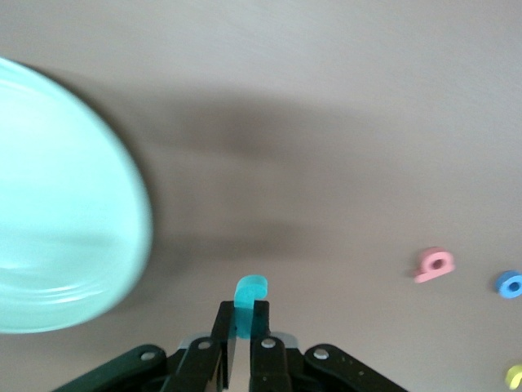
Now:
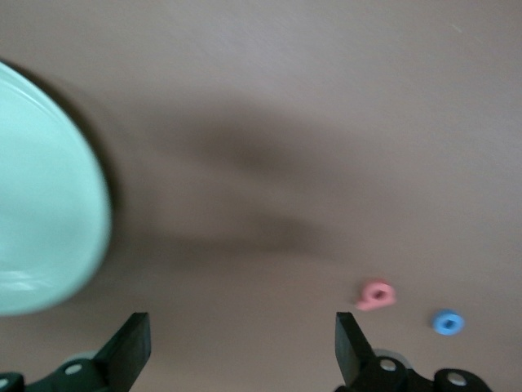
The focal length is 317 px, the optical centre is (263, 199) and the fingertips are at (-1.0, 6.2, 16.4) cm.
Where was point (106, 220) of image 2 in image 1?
[146, 222]
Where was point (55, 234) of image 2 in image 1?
[92, 245]
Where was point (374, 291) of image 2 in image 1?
[431, 260]
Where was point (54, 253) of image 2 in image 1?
[94, 264]
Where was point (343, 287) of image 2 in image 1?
[399, 262]
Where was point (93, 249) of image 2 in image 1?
[136, 253]
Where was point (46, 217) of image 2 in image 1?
[81, 229]
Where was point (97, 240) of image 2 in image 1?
[138, 244]
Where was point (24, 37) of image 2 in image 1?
[31, 31]
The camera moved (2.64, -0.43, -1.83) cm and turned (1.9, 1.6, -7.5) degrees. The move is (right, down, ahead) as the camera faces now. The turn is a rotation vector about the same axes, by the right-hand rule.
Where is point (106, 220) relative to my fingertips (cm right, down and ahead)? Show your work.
Match in image 1: (146, 222)
Lens distortion: small
Corrected for the turn = (146, 222) rotated by (-1.9, -1.6, 7.5) degrees = (133, 217)
Disparity in x = 133 - 106 = 27 px
Pixels from centre = 133 - 263 = -130 px
Depth = (focal length * move right - pixels from centre * move ahead) / disparity = (317 * 2.64 - (-130) * (-1.83)) / 27 = (836.88 - 237.9) / 27 = 598.98 / 27 = 22.2 cm
Right of the camera = (x - centre x) * depth / focal length = (106 - 263) * 22.2 / 317 = -11.0 cm
Down from the camera = (y - centre y) * depth / focal length = (220 - 199) * 22.2 / 317 = 1.5 cm
From the fingertips = (right, down, depth) - fingertips = (-11.0, 1.5, 22.2) - (-1.0, 6.2, 16.4) = (-10.0, -4.7, 5.8) cm
Between the fingers? no
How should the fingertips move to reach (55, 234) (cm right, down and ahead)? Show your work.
Match in image 1: (92, 245)
Lens distortion: small, but the shift is too small to rely on once the turn is undone
Depth: about 24.7 cm
Right of the camera: about -16.4 cm
Down from the camera: about 2.8 cm
From the fingertips = (right, down, depth) - fingertips = (-16.4, 2.8, 24.7) - (-1.0, 6.2, 16.4) = (-15.4, -3.4, 8.3) cm
Between the fingers? no
